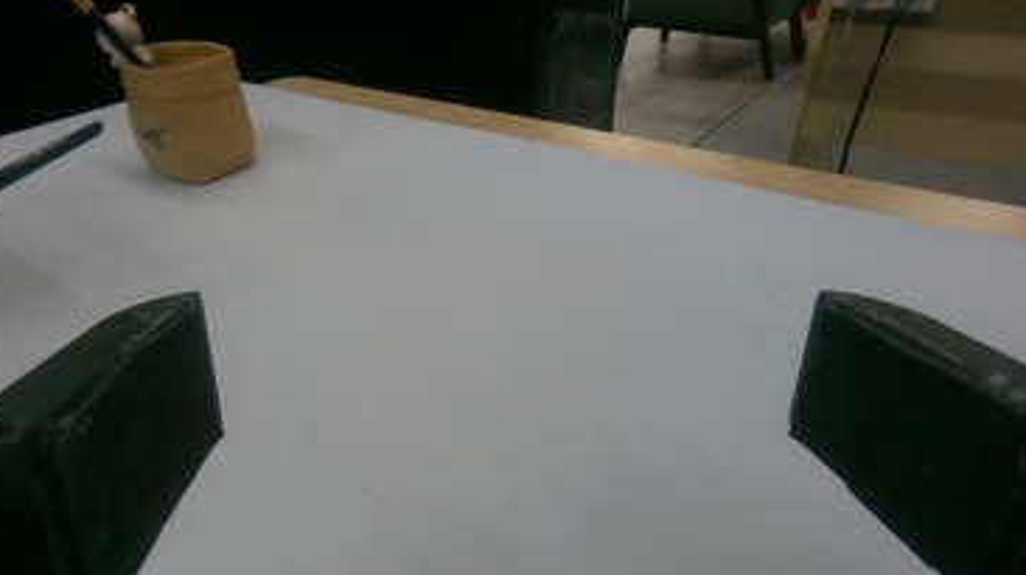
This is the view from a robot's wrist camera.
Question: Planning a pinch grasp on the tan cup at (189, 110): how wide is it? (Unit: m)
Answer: 0.074 m

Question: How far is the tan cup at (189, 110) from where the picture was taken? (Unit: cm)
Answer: 39.0 cm

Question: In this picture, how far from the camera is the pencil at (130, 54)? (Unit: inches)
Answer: 15.1 in

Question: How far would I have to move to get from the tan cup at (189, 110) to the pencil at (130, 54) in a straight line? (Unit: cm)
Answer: 4.8 cm

